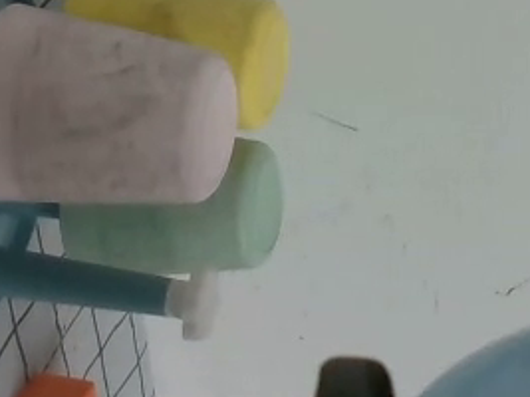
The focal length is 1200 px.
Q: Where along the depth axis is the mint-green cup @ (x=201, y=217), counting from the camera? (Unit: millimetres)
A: around 531 millimetres
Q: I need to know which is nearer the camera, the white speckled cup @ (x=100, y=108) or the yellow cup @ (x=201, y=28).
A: the white speckled cup
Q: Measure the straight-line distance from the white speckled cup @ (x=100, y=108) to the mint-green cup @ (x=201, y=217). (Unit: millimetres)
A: around 96 millimetres
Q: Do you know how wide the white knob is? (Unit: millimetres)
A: around 21 millimetres
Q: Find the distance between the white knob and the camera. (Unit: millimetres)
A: around 506 millimetres
